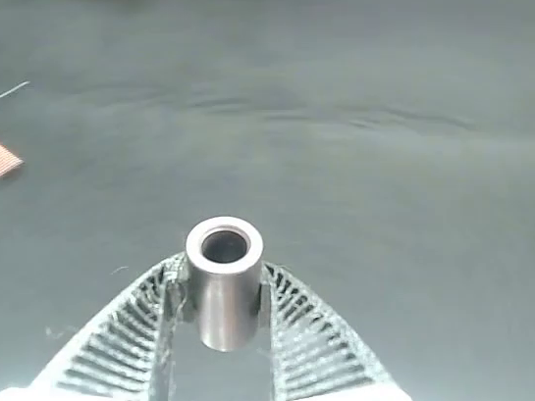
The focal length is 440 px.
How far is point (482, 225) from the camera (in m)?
0.341
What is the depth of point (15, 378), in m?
0.270
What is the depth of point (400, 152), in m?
0.335
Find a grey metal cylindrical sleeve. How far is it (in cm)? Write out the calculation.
Pixel: (224, 286)
Endpoints: (187, 282), (261, 284)
Span in pixels = sqrt((261 - 187)^2 + (284 - 282)^2) = 74 px
Physical span ≈ 1.9 cm
Depth = focal length * physical span / span in pixels = 440 * 1.9 / 74 = 11.3 cm
